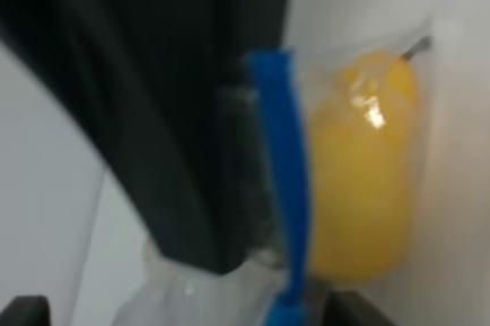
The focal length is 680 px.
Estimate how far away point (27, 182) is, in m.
0.480
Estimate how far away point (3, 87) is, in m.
0.464
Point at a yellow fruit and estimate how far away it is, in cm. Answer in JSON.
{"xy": [362, 126], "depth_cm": 20.6}
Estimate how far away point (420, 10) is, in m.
0.273
